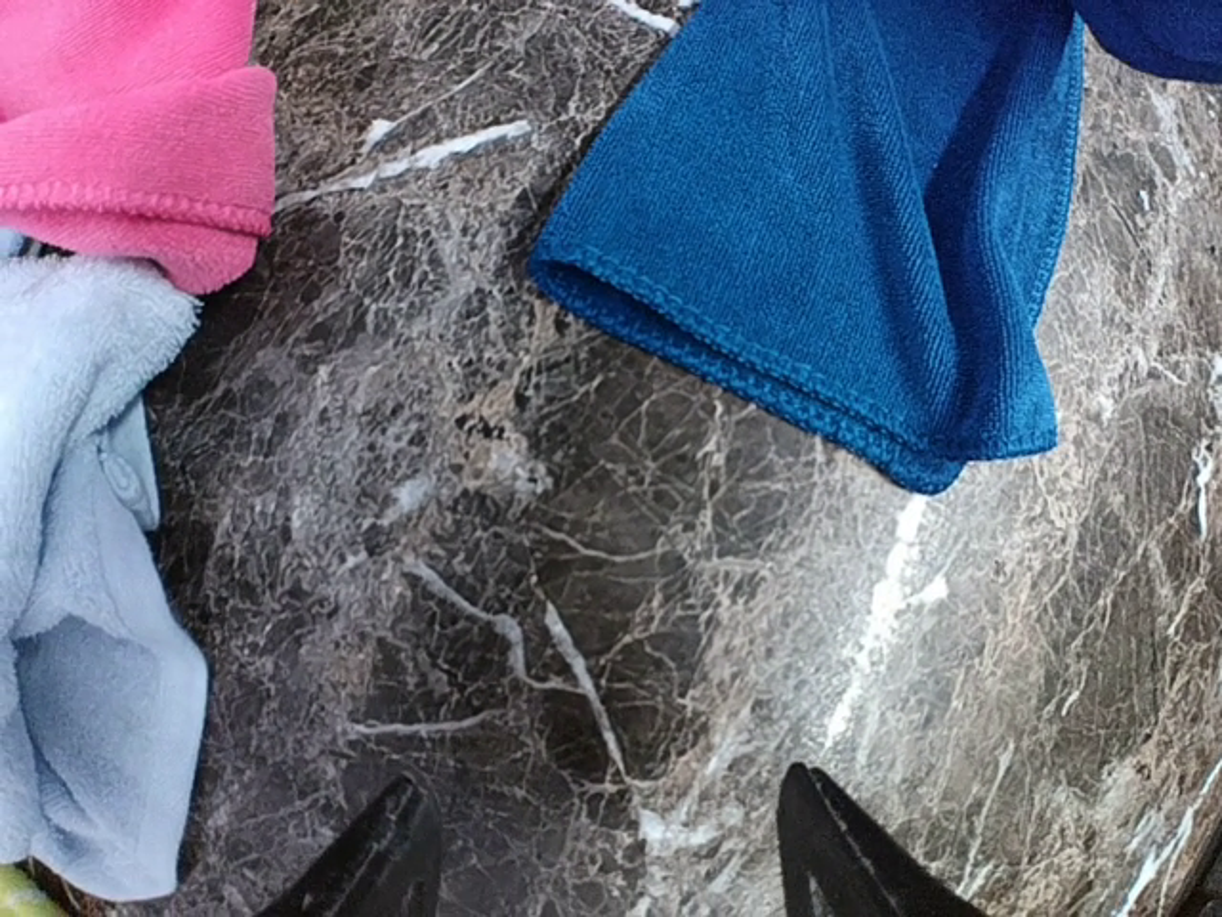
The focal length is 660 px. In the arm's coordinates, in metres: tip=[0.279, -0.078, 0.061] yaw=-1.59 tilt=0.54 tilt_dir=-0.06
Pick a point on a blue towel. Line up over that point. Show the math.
Blue towel: at (816, 214)
Where the gripper would land: (604, 724)
Gap right in the picture: about 0.056 m
Gap up in the picture: about 0.120 m
Picture right, in the arm's axes = (cos(yaw), sin(yaw)) = (cos(-1.59), sin(-1.59)) = (-0.019, -1.000)
Picture up, in the arm's axes = (-sin(yaw), cos(yaw)) = (1.000, -0.019)
Move = gap right * picture right + gap up * picture up = 0.056 * (-0.019, -1.000) + 0.120 * (1.000, -0.019) = (0.119, -0.058) m
Goal = tip + move = (0.279, -0.078) + (0.119, -0.058) = (0.398, -0.136) m
Length of the move = sqrt(0.119^2 + (-0.058)^2) = 0.132 m
Lined up already (within 0.02 m)? 0.132 >= 0.02, so no
